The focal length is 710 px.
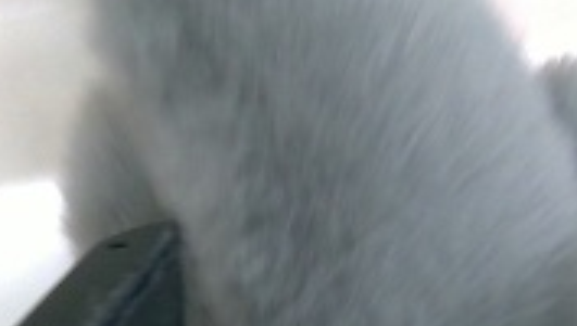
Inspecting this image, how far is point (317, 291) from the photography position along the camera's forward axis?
0.096 metres

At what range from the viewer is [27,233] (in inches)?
6.42

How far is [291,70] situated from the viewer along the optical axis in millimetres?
115

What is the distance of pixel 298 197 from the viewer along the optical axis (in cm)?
9.8

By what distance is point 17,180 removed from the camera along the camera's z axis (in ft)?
0.547

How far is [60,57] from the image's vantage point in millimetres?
177

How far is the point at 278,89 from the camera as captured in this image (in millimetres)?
117

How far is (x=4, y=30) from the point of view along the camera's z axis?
177 mm
